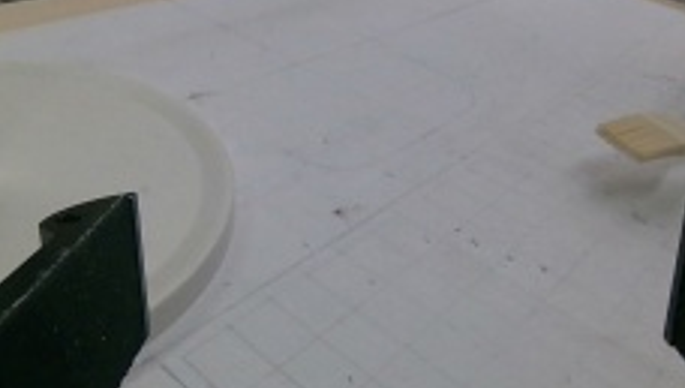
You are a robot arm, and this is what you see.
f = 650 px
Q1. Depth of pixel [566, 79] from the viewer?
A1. Depth: 44.3 cm.

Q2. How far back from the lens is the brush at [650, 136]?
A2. About 31.9 cm.

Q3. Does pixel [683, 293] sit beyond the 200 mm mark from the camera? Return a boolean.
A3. false

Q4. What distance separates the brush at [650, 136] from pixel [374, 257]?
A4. It comes to 15.8 cm.

